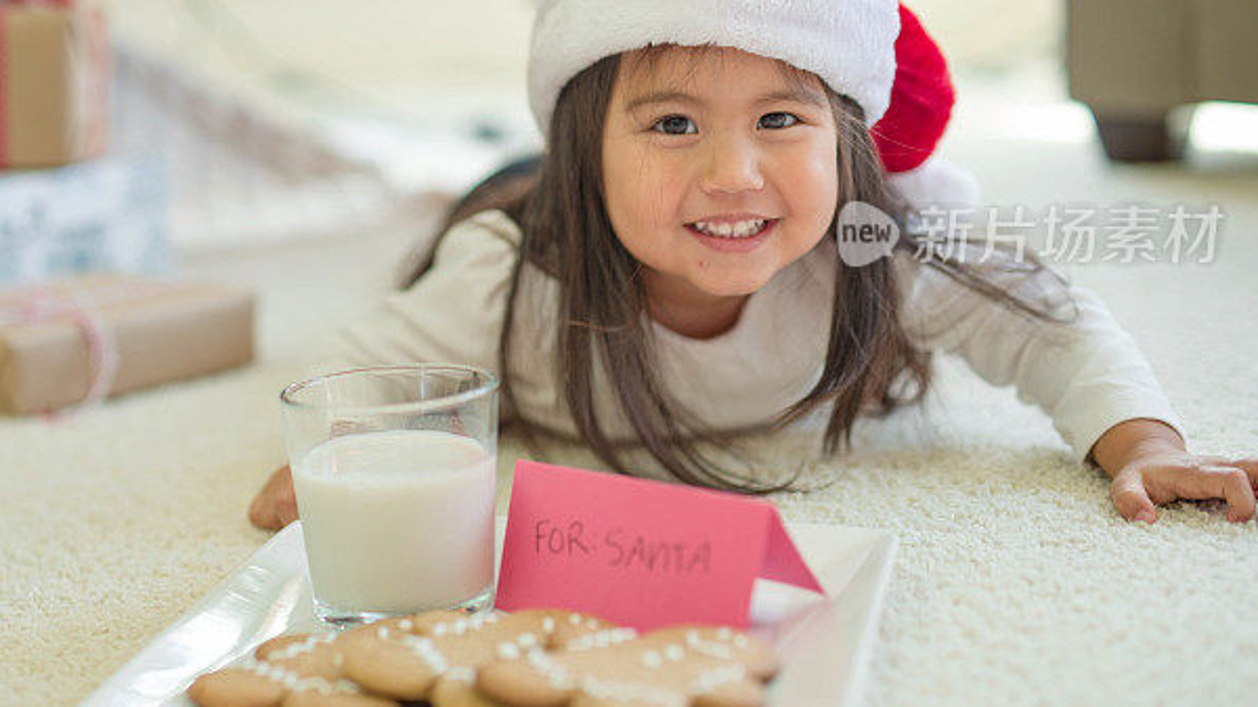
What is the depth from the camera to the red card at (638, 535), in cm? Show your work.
Edges: (502, 539), (823, 589)
Real span parallel to the image plane: about 14.7 cm
Span in pixels = sqrt((823 - 502)^2 + (589 - 539)^2) = 325 px
Focal length: about 1500 px
Depth = focal length * real span / span in pixels = 1500 * 14.7 / 325 = 67.8 cm
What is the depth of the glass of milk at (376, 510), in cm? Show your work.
Edges: (389, 366), (389, 618)
Real span parallel to the image plane: about 11.8 cm
Span in pixels = 618 - 366 = 252 px
Depth = focal length * real span / span in pixels = 1500 * 11.8 / 252 = 70.2 cm
